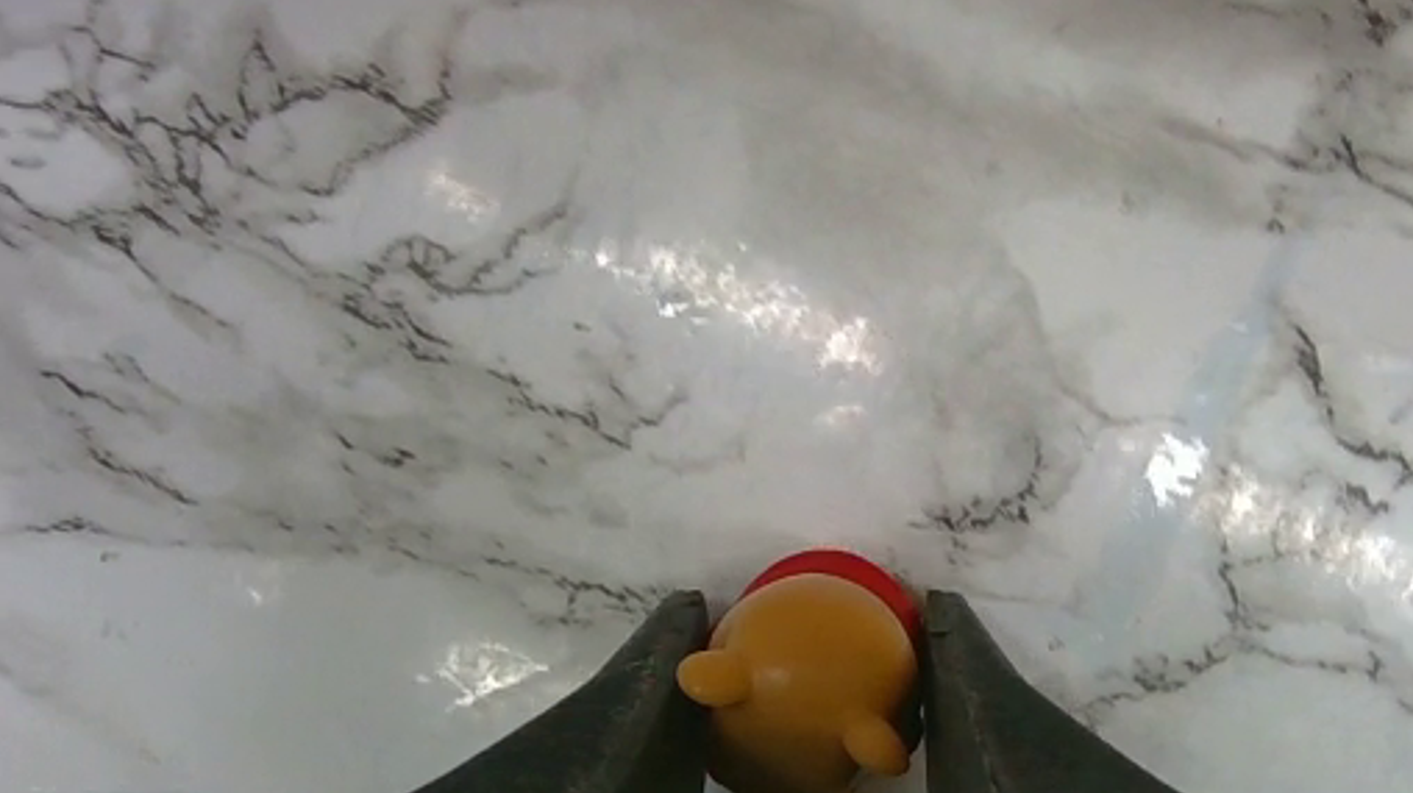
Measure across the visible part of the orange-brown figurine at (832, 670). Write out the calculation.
True size ~ 2.4 cm
Endpoints: (713, 713), (912, 643)
Apparent size = sqrt((912 - 713)**2 + (713 - 643)**2) = 211 px
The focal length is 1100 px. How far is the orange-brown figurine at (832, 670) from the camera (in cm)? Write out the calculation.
Depth = focal length * true size / apparent size = 1100 * 2.4 / 211 = 12.5 cm
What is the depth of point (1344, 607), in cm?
15.6
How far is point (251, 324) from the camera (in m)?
0.16
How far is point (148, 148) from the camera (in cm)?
15.9
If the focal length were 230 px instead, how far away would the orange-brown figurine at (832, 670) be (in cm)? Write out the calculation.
Depth = focal length * true size / apparent size = 230 * 2.4 / 211 = 2.6 cm
